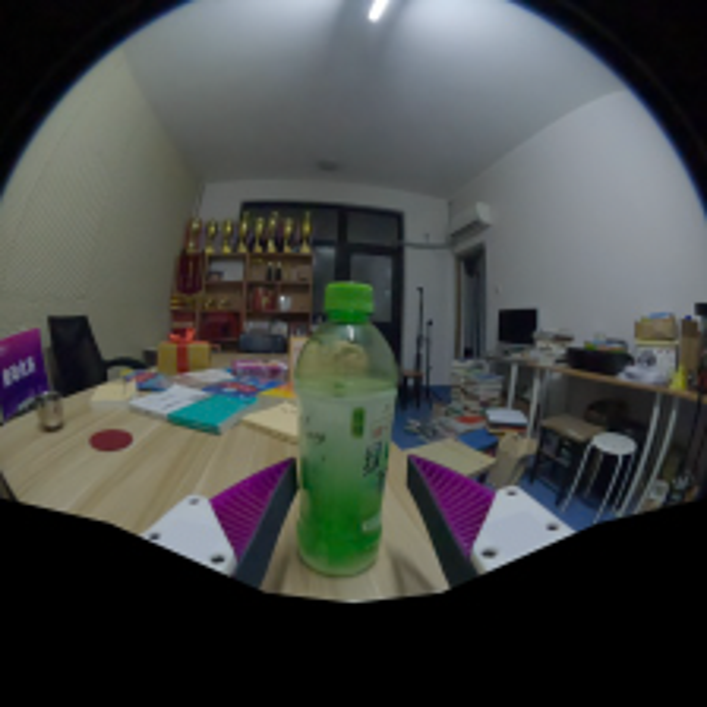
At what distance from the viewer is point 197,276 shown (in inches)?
115.44

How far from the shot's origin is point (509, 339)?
2.486 meters

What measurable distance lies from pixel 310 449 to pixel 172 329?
3646 millimetres

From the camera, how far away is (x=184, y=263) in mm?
2862

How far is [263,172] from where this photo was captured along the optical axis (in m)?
2.973

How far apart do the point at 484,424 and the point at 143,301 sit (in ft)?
10.915

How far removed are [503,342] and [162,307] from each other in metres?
3.854

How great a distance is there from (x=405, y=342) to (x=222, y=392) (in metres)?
3.430

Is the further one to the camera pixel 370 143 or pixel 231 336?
pixel 231 336

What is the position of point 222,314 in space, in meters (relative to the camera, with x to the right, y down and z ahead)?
(-1.633, -0.467, 3.100)

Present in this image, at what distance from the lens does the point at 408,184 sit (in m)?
3.414

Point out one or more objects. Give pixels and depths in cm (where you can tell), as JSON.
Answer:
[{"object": "desk", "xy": [127, 468]}, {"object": "green bottle", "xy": [345, 430], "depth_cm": 13.3}]

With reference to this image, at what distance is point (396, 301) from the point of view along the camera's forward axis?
12.500ft

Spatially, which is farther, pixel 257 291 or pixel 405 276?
pixel 405 276

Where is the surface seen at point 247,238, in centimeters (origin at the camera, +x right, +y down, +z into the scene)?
(-133.9, -141.7, 304.8)

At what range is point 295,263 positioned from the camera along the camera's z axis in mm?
3266

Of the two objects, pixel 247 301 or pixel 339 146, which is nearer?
pixel 339 146

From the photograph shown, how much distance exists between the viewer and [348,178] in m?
3.304
